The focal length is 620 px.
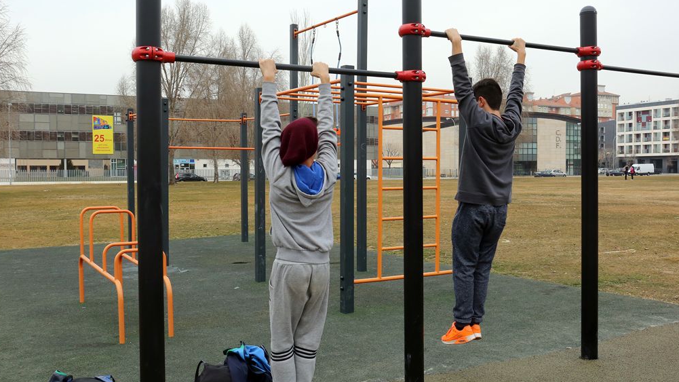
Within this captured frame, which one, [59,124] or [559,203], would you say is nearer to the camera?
[559,203]

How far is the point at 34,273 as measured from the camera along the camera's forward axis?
26.2ft

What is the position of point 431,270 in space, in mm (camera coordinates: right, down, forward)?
(1190, 1031, 7953)

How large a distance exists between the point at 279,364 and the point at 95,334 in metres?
2.65

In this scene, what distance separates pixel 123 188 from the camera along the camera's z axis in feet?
126

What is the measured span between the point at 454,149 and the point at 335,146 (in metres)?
66.5

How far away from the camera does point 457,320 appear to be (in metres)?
3.70

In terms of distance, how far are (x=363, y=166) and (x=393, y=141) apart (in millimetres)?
70059

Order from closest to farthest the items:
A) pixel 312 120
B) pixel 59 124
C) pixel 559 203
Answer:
1. pixel 312 120
2. pixel 559 203
3. pixel 59 124

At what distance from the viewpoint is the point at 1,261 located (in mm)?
9128

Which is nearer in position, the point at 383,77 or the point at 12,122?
the point at 383,77

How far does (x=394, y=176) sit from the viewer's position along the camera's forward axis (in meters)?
60.1

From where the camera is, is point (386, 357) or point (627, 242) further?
point (627, 242)

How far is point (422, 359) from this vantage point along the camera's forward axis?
3290 millimetres

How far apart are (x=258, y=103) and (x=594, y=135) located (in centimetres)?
397

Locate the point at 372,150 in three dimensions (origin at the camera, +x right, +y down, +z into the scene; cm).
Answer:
(351, -436, 6627)

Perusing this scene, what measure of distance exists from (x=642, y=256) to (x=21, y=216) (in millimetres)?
17308

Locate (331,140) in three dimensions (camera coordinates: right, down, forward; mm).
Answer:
(-40, -255, 3110)

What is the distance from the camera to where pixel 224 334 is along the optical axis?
16.2ft

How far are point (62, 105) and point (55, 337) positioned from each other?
2670 inches

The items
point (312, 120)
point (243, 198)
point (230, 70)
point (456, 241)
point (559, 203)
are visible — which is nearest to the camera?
point (312, 120)

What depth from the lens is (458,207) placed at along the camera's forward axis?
366 cm

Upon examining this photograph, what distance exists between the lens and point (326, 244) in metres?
2.98
